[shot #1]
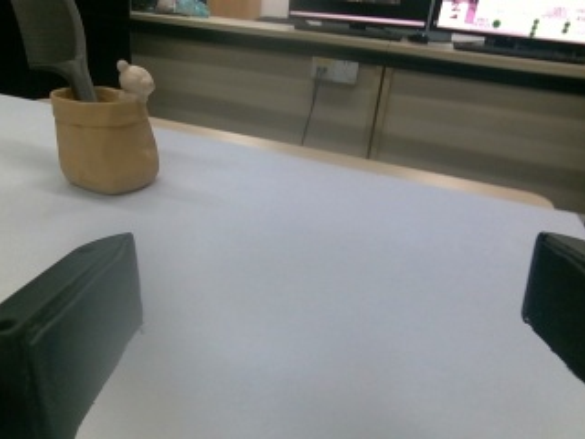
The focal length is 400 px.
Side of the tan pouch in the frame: left.
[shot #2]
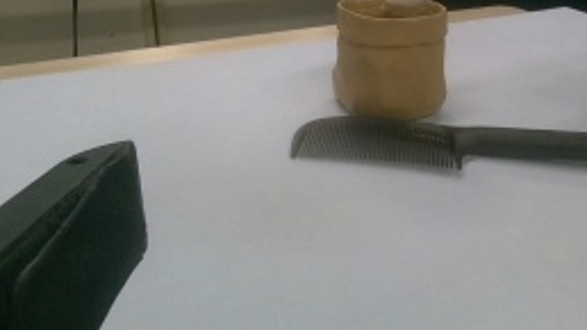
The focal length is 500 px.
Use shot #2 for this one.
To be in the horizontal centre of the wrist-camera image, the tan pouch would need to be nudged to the left.
